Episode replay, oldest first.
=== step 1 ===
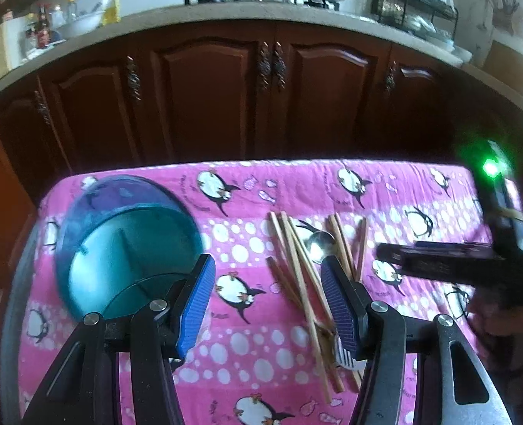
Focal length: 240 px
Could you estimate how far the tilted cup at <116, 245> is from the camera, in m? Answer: 0.177 m
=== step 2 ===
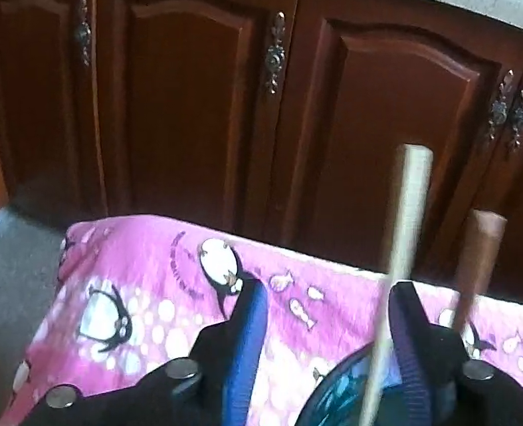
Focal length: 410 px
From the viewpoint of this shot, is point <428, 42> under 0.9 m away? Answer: Yes
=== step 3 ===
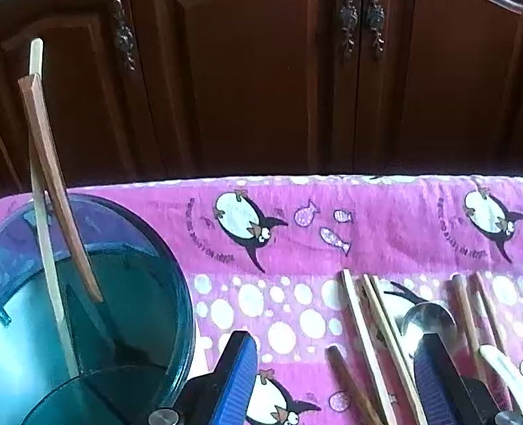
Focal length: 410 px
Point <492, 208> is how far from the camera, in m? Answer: 0.283 m
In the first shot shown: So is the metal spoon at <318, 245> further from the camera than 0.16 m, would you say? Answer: Yes
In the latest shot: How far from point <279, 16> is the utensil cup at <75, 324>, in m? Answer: 0.608 m
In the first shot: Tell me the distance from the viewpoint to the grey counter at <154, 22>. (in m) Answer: 0.429 m
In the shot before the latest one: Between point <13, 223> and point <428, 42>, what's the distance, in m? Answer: 1.202 m
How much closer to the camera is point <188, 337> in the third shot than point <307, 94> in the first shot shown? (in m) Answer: 0.530 m
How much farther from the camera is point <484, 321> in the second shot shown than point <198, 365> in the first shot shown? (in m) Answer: 0.086 m
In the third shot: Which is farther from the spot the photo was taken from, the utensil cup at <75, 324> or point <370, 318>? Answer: Point <370, 318>
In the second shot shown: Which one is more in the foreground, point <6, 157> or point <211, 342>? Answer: Point <211, 342>
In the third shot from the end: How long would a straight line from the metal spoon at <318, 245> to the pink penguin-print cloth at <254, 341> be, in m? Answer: 0.143 m
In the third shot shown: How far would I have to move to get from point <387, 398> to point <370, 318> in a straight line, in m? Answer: 0.063 m
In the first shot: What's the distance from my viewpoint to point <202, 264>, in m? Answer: 0.110 m
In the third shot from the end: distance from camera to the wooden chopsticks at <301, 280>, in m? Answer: 0.259 m
